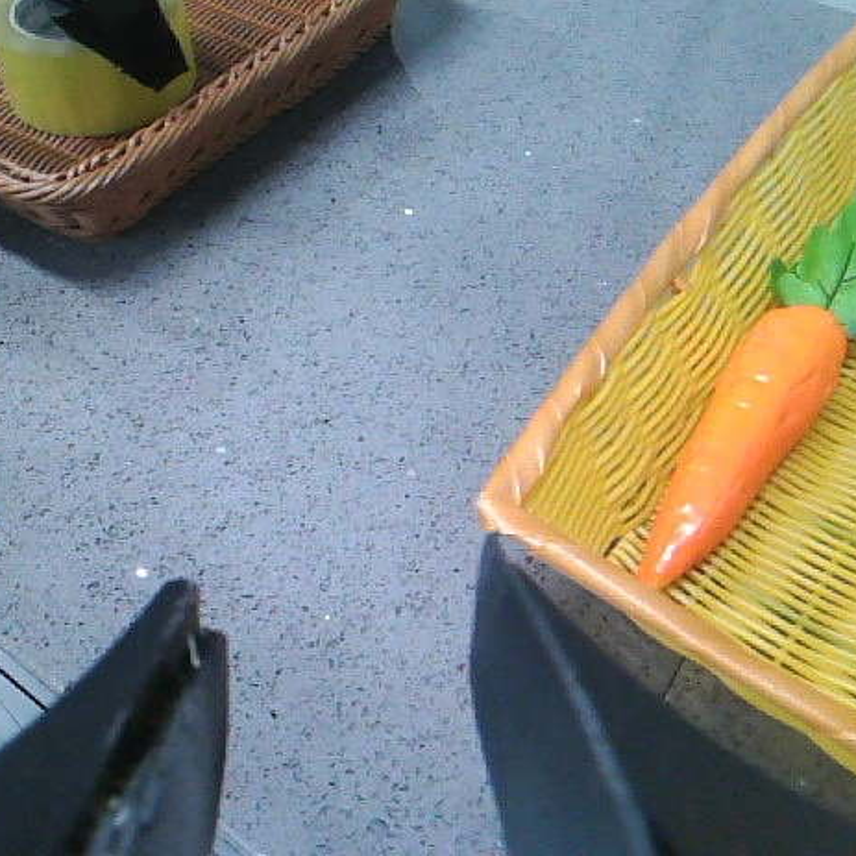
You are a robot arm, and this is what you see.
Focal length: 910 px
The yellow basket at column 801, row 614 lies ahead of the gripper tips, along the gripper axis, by 174mm.
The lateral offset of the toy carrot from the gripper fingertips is 164mm right.
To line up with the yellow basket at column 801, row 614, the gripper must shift right.
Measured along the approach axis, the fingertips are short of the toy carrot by 225mm.
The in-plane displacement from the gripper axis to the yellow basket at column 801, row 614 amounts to 161mm right and 114mm down.
